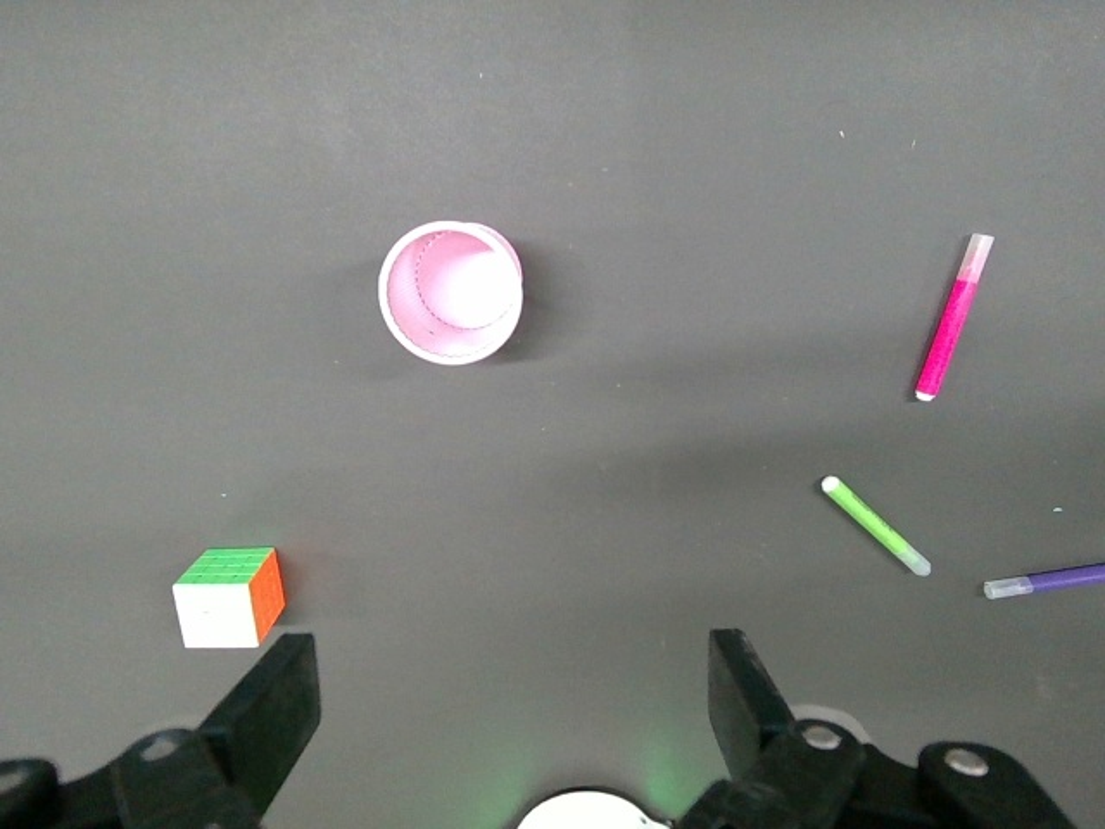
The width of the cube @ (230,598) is 89 mm.
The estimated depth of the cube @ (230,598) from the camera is 533 mm.
